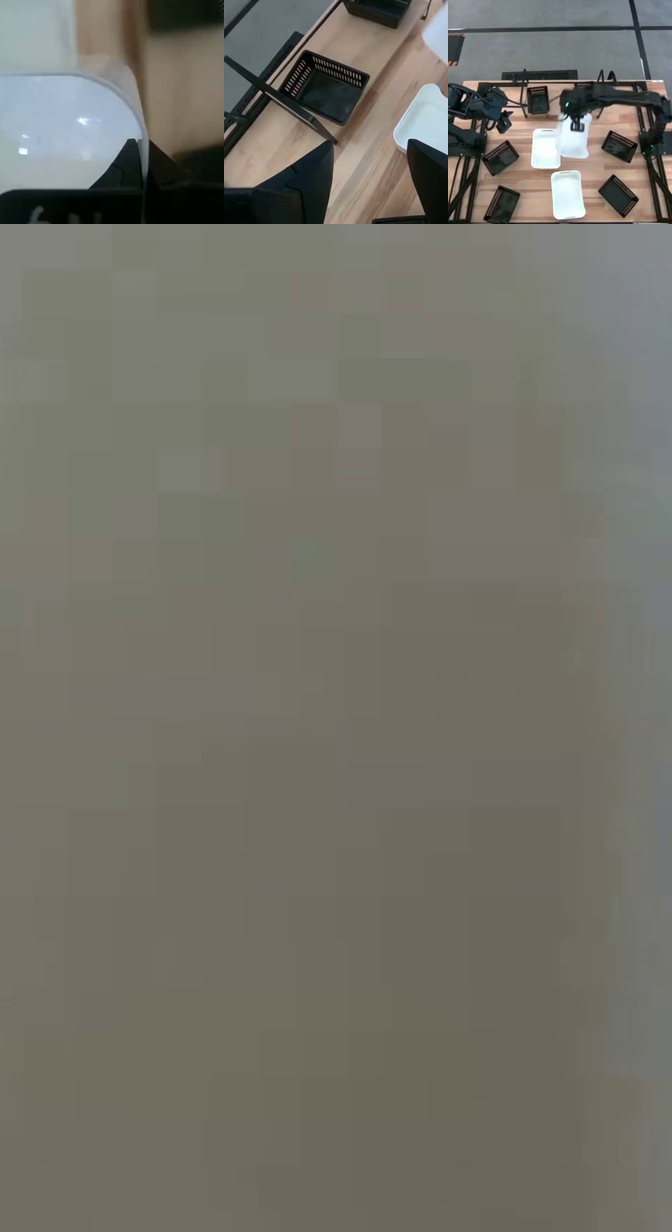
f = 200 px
My fingers vs the black basket seen at (328, 87): how far apart, left to right?
Answer:
left: 6.5 cm
In gripper-forward terms, how far away is the black basket seen at (328, 87) from the tips?
Answer:
35.5 cm
